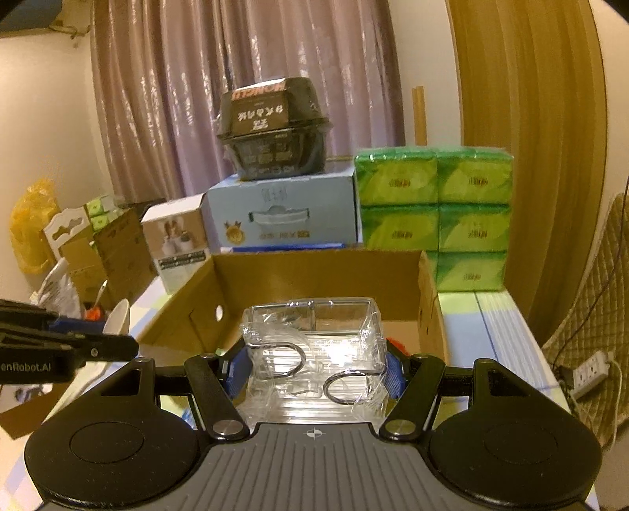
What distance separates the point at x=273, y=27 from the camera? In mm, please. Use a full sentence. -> The estimated depth of the point at x=273, y=27 from the camera is 1087 mm.
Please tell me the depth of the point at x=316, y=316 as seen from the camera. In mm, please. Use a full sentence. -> The point at x=316, y=316 appears at a camera distance of 140 mm.
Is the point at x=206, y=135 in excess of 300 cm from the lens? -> nope
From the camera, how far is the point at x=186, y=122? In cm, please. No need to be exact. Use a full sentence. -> The point at x=186, y=122 lies at roughly 137 cm from the camera.
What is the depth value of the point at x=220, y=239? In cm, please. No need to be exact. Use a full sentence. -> The range from the camera to the point at x=220, y=239 is 57 cm.
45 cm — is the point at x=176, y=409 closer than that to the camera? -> yep
